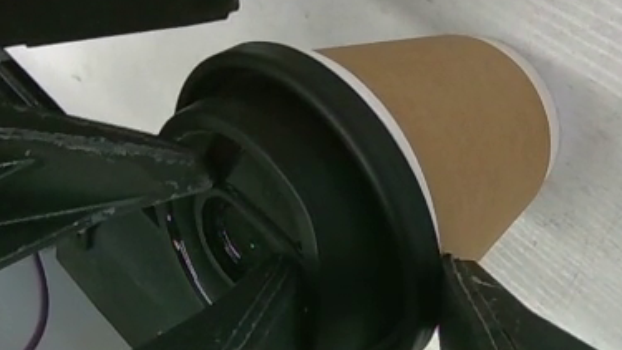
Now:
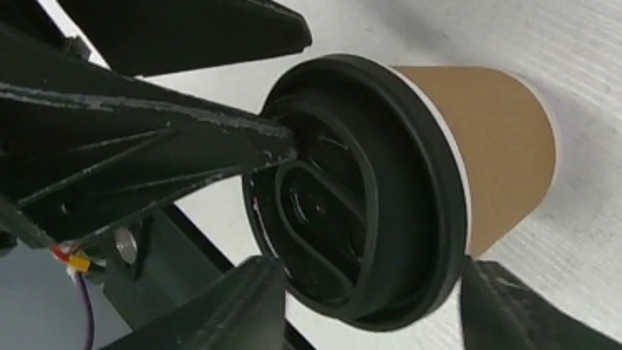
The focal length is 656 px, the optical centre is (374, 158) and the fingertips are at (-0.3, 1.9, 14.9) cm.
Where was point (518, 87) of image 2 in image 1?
[511, 67]
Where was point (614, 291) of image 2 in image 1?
out of view
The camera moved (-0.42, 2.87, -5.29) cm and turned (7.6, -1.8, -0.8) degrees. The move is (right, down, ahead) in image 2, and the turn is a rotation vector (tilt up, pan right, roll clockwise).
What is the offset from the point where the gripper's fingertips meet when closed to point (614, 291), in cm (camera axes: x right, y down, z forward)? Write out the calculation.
In image 1: out of view, so can't triangulate
Estimated depth ≈ 25.6 cm
Right of the camera = (x - centre x) × depth / focal length = (614 - 374) × 25.6 / 656 = 9.4 cm
Down from the camera = (y - centre y) × depth / focal length = (291 - 158) × 25.6 / 656 = 5.2 cm
From the fingertips = (right, down, depth) - fingertips = (9.4, 5.2, 25.6) - (-0.3, 1.9, 14.9) = (9.7, 3.3, 10.7) cm
Between the fingers? no
